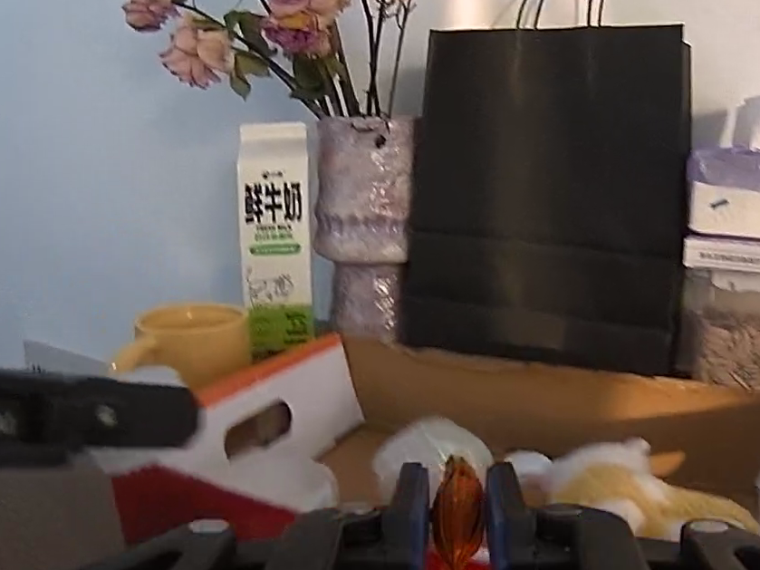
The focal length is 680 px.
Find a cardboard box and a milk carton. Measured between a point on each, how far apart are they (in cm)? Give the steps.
Cardboard box: at (330, 400), depth ≈ 46.9 cm
Milk carton: at (274, 196), depth ≈ 64.8 cm
Difference across the image ≈ 20.2 cm
Depth difference = 64.8 - 46.9 = 17.9 cm
Total distance = √(difference across the image² + depth difference²) = √(20.2² + 17.9²) = 27.0 cm
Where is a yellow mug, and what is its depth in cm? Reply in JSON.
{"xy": [194, 339], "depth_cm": 47.5}
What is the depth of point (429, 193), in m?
0.644
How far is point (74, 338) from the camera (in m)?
1.123
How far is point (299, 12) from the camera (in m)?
0.549
